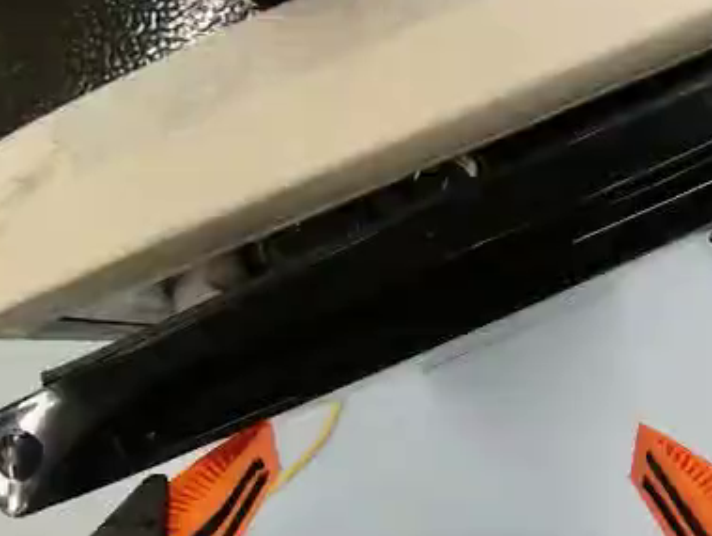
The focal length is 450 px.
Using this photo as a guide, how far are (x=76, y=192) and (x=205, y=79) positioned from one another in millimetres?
52

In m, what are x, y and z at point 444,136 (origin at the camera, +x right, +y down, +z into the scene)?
(0.027, -0.038, 0.137)

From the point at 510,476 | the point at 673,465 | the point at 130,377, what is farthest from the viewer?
the point at 510,476

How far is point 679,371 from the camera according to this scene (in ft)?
2.501

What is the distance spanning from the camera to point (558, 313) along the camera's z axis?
2.753 ft

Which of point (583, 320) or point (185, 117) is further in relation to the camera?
point (583, 320)

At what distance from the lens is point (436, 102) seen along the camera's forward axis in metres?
0.133

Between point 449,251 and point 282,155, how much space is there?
5.6 centimetres

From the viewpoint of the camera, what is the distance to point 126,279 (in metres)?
0.163

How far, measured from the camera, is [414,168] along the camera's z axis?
14.7 centimetres

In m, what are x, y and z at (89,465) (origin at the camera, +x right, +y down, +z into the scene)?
(-0.088, 0.067, 0.163)

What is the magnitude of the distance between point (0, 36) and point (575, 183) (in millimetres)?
187

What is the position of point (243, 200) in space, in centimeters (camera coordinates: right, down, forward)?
(-3.1, -1.9, 14.4)

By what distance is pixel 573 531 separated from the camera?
29.56 inches

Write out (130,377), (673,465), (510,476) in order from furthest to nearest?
(510,476), (130,377), (673,465)

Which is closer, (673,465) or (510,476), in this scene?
(673,465)

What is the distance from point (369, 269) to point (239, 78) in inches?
2.60

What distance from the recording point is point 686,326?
0.776 metres

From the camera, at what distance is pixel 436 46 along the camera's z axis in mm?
136

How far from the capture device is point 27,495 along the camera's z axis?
160mm

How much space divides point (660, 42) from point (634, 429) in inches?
34.25

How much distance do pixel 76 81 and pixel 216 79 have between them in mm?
47
